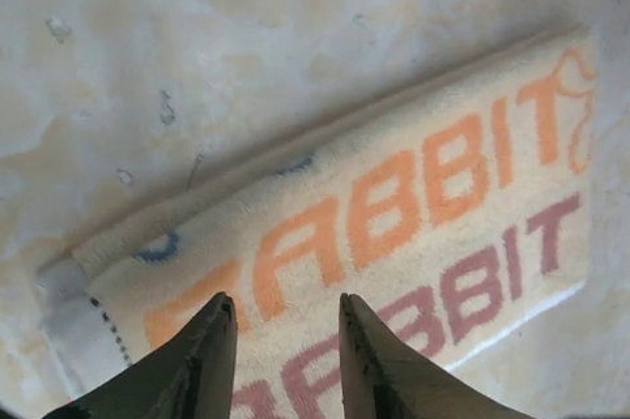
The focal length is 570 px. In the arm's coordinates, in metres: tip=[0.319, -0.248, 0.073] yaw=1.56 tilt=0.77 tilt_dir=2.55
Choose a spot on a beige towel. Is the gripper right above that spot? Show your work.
Beige towel: at (425, 217)
Spot straight below the gripper: (235, 272)
Offset right in the image ≈ 0.085 m
Offset up in the image ≈ 0.007 m
Image right, in the arm's axes = (cos(yaw), sin(yaw)) = (cos(1.56), sin(1.56)) = (0.011, 1.000)
Image up, in the arm's axes = (-sin(yaw), cos(yaw)) = (-1.000, 0.011)
Move = offset right * image right + offset up * image up = 0.085 * (0.011, 1.000) + 0.007 * (-1.000, 0.011) = (-0.006, 0.085) m
Target = tip + move = (0.319, -0.248) + (-0.006, 0.085) = (0.313, -0.163) m
Distance to move = sqrt((-0.006)^2 + 0.085^2) = 0.085 m
Lined up (within 0.02 m)? 0.085 >= 0.02, so no
